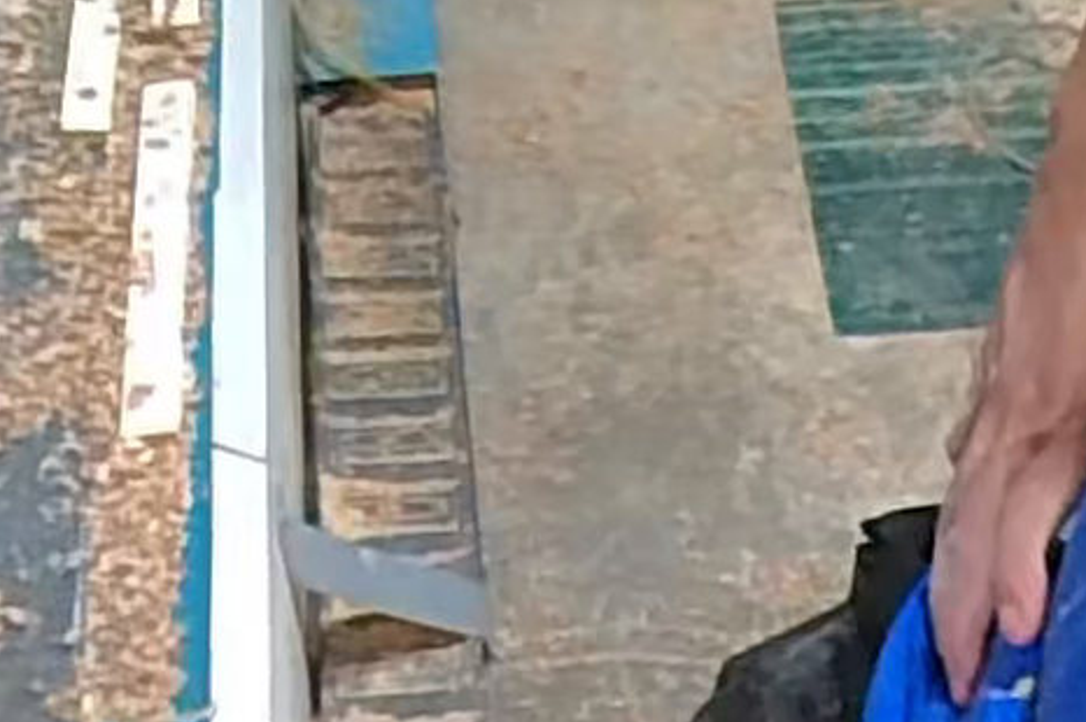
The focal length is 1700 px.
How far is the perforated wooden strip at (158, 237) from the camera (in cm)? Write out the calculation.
Edge pixels: (164, 82), (153, 438)
True span ≈ 16.7 cm
Span in pixels = sqrt((164 - 153)^2 + (438 - 82)^2) = 356 px
Depth = focal length * true span / span in pixels = 1700 * 16.7 / 356 = 79.7 cm
